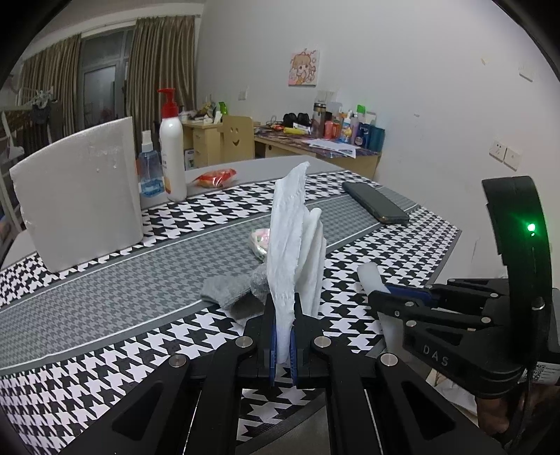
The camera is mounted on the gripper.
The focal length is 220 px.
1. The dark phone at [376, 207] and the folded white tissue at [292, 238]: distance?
30.1 centimeters
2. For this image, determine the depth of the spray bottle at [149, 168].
32.9 centimeters
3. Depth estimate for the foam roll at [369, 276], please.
19.5 centimeters
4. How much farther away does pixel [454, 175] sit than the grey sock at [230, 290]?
60.9 centimeters
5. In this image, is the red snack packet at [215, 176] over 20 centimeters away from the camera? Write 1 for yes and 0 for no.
1
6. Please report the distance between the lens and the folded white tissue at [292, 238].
11.8 centimeters
